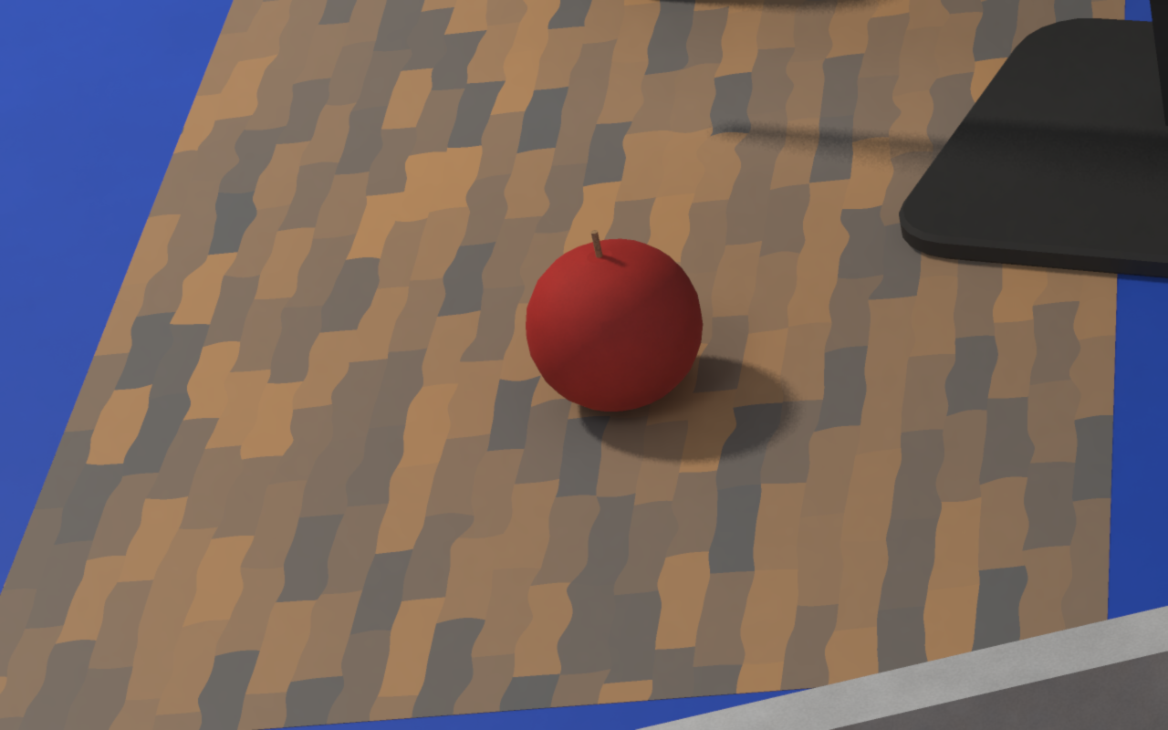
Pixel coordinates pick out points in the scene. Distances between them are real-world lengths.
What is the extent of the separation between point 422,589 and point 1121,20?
1.356 ft

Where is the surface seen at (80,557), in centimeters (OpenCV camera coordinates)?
(-18.0, 6.9, 152.9)

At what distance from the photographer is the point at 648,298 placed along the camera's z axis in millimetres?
1511

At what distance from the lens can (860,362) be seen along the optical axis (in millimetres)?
1542

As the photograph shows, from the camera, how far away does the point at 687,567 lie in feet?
4.770

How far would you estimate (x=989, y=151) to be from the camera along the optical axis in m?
1.633

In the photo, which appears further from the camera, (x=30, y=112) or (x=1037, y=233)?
(x=30, y=112)

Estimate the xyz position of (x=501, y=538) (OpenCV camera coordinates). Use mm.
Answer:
(-29, 61, 1489)

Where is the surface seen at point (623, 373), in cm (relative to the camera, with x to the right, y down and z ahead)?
(1.4, 0.3, 151.2)

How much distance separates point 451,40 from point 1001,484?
1.456ft

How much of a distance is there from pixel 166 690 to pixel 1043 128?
42.2 centimetres

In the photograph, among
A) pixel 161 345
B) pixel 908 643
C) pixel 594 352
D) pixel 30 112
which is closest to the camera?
pixel 908 643

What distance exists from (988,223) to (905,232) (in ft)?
0.106

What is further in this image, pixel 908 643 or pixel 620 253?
pixel 620 253

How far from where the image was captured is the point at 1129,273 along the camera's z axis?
5.104 ft

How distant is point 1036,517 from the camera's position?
1440 mm

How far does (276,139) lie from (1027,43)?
31.4 centimetres

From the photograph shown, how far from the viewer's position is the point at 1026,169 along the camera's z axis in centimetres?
161.6

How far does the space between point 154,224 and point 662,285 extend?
0.293 meters

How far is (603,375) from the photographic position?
1513mm

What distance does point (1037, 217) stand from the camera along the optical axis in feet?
5.200

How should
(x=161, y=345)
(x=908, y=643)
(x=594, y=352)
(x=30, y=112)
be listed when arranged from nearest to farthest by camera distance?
1. (x=908, y=643)
2. (x=594, y=352)
3. (x=161, y=345)
4. (x=30, y=112)
